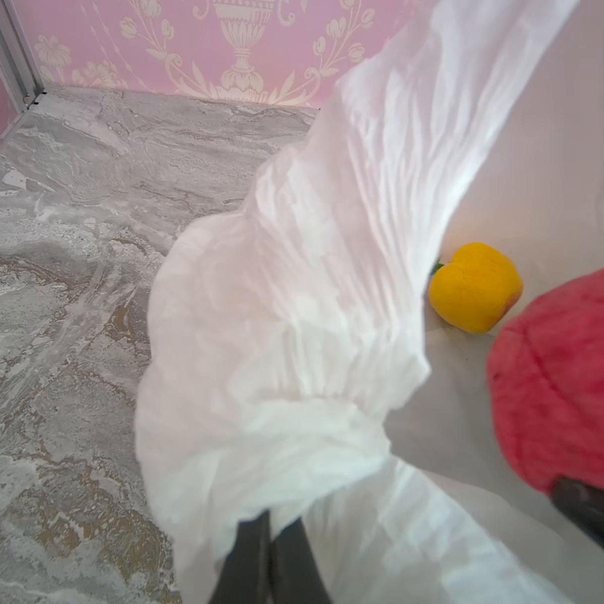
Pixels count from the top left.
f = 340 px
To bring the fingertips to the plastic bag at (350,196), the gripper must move 0.8 inches right, 2.8 inches up and 0.7 inches forward.
